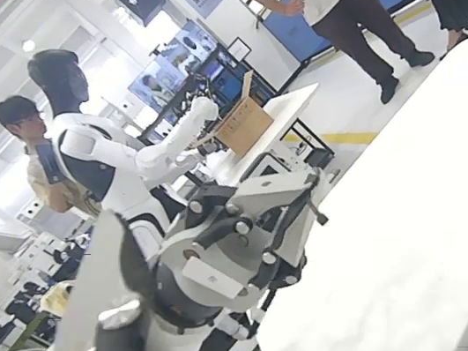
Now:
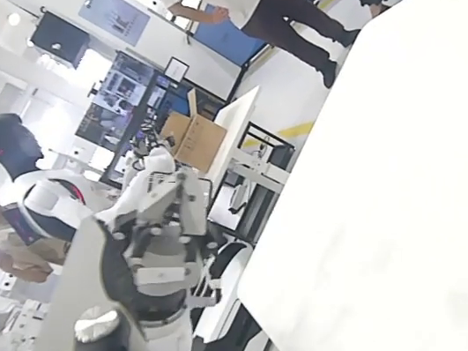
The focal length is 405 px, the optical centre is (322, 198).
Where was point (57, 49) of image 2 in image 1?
[133, 5]
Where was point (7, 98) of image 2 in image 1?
[76, 39]
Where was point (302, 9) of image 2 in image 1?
[378, 19]
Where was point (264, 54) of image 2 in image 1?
[327, 55]
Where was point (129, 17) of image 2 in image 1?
out of view
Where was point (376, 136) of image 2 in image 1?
[450, 166]
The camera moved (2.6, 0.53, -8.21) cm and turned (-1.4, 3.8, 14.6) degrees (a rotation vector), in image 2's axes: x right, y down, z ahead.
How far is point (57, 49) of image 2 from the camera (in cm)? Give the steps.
Match in image 1: (133, 5)
Lens distortion: too large to triangulate
Depth by eye ≈ 428.6 cm
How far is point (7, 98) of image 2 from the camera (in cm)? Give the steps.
Match in image 1: (76, 39)
Lens distortion: too large to triangulate
Depth by eye ≈ 465.3 cm
